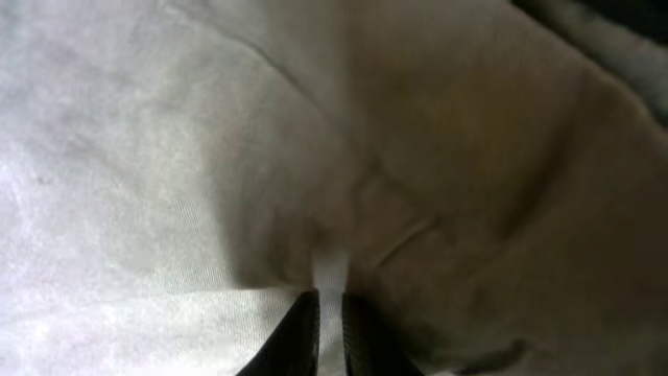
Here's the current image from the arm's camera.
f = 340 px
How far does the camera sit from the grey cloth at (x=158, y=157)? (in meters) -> Roughly 0.085 meters from the viewpoint.
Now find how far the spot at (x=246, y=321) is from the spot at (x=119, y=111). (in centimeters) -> My estimate is 6.5 centimeters.
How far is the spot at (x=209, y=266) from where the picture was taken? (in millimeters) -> Close to 96 millimeters.
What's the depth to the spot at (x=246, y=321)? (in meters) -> Somewhere near 0.098 meters.
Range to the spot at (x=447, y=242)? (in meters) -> Around 0.080 meters.
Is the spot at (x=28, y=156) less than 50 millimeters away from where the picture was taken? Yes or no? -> No.
